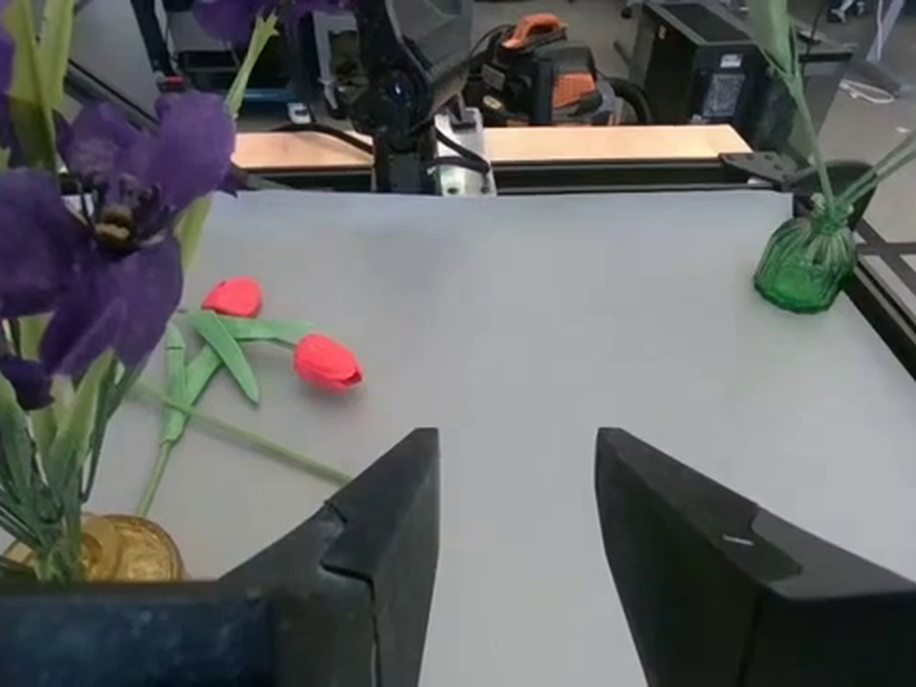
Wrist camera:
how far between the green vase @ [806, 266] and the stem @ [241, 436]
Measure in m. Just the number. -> 0.428
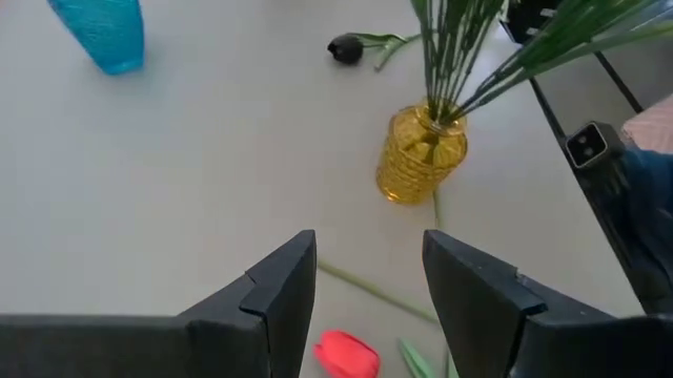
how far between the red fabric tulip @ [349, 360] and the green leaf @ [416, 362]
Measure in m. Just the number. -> 0.062
